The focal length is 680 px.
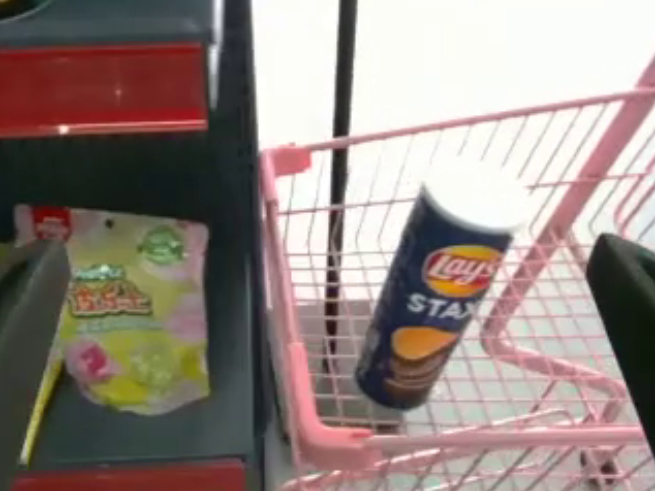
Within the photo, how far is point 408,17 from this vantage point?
243.8 cm

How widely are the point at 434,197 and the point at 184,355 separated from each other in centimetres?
29.4

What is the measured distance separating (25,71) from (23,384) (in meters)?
0.260

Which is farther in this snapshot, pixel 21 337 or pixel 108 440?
pixel 108 440

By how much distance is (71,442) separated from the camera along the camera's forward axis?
61.7 centimetres

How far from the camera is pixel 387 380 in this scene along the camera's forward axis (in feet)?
1.762

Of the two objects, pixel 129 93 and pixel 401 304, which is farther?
pixel 401 304

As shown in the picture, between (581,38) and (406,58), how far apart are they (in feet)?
2.028

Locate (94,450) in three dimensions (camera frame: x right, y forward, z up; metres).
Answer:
(-0.222, 0.615, -0.195)

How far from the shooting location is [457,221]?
0.431 m

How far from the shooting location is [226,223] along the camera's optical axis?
79.5cm

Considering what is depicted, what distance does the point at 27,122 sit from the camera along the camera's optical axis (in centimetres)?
32.3

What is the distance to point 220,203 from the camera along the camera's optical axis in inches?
30.58

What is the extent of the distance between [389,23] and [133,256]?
2.031 m

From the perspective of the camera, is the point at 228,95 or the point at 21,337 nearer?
the point at 21,337

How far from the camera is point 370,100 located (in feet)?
6.865

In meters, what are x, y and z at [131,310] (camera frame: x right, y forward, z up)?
(-0.173, 0.578, -0.058)
